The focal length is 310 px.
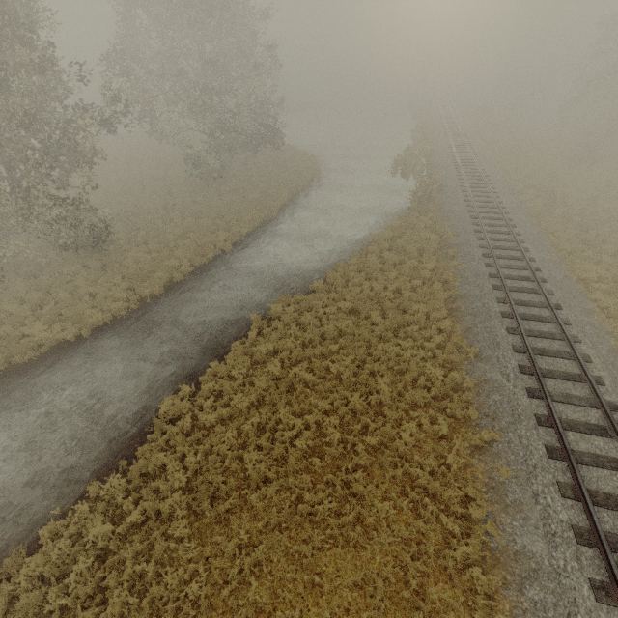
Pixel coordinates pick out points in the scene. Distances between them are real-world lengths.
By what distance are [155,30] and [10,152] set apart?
60.9 feet

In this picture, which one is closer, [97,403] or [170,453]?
[170,453]

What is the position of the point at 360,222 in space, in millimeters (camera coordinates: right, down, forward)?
(3754, -6280, 22453)

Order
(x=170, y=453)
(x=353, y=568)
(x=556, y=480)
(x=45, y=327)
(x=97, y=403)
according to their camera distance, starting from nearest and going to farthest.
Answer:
(x=353, y=568)
(x=556, y=480)
(x=170, y=453)
(x=97, y=403)
(x=45, y=327)

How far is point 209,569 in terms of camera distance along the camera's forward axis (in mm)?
7570

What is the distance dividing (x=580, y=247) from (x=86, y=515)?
24.9 m

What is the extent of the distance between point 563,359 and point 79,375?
18571 mm

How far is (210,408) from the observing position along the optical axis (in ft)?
36.0

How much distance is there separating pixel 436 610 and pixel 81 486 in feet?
32.9

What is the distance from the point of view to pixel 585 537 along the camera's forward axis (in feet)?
23.3

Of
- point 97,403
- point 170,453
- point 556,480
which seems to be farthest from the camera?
point 97,403

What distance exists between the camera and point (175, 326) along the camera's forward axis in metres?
14.6

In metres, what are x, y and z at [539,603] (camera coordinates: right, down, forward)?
(4.82, 6.15, 6.46)

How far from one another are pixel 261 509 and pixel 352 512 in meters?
2.50

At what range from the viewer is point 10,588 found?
7.21 metres

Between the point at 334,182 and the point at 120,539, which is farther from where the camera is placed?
the point at 334,182

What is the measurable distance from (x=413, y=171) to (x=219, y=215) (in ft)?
59.0

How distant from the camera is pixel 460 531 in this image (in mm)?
7816

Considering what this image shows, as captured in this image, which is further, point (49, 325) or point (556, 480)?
point (49, 325)

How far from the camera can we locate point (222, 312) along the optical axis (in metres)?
15.2
